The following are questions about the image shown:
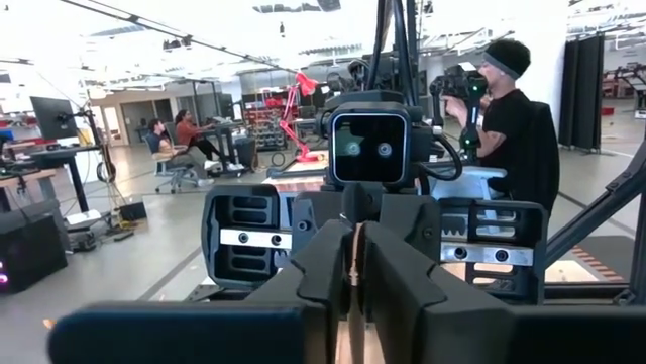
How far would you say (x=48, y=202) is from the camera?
295.6cm

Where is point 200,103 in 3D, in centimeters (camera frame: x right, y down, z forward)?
(-201.1, -130.3, 526.0)

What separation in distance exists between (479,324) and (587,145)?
232.75 inches

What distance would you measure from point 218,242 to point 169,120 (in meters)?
5.59

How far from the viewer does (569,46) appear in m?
4.67

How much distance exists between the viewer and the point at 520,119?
1501 mm

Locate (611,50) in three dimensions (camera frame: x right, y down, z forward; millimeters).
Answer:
(4171, -1956, 4715)

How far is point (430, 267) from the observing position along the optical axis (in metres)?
0.07

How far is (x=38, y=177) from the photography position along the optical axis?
2939 millimetres

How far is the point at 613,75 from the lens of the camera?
4.81m

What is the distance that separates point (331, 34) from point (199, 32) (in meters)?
1.94

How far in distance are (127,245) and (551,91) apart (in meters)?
5.83

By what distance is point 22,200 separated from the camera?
3.00 metres

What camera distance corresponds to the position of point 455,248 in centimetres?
17.5

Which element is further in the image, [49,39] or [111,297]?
[49,39]

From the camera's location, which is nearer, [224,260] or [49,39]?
[224,260]

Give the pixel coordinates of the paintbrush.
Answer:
(355, 258)

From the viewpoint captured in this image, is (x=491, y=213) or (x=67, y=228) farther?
(x=67, y=228)
